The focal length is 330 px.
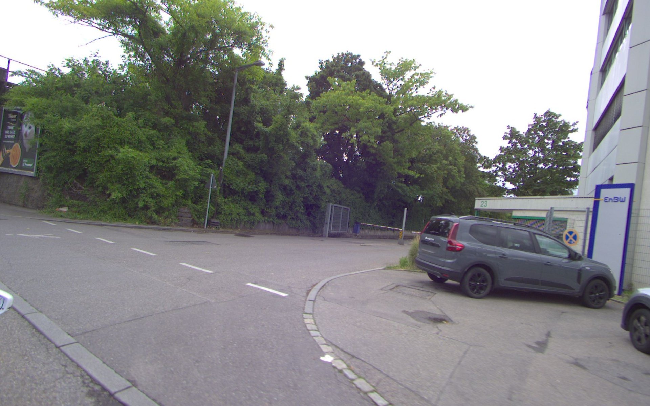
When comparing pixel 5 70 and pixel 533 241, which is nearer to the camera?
pixel 533 241

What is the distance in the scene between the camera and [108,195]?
13937 mm

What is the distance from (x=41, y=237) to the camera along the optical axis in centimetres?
839

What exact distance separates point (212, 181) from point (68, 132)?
561cm

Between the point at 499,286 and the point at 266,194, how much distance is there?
49.5ft

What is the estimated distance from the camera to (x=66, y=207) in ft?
43.8

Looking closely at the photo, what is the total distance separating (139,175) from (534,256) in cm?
1384

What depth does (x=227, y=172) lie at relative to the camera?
1730cm

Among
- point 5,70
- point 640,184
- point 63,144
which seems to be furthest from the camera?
point 5,70

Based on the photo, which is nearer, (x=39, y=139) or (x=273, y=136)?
(x=39, y=139)

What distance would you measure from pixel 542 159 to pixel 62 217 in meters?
36.7

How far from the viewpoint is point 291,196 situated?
20.8 meters

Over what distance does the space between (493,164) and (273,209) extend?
24.9 metres

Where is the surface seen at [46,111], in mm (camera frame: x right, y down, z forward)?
(-11050, -3806, 13169)

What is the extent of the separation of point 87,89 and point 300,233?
13394 millimetres

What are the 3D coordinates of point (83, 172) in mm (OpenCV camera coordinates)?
(-10010, -1561, 13788)

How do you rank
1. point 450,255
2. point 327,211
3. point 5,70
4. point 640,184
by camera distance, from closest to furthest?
point 450,255, point 640,184, point 5,70, point 327,211

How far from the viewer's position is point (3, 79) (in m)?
16.3

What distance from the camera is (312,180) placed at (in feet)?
68.9

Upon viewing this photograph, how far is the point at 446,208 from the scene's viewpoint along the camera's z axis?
58.2 meters

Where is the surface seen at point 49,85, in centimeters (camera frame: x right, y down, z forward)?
(-1139, -501, 1374)

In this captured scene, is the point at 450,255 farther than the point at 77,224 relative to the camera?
No

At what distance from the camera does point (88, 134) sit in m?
13.1
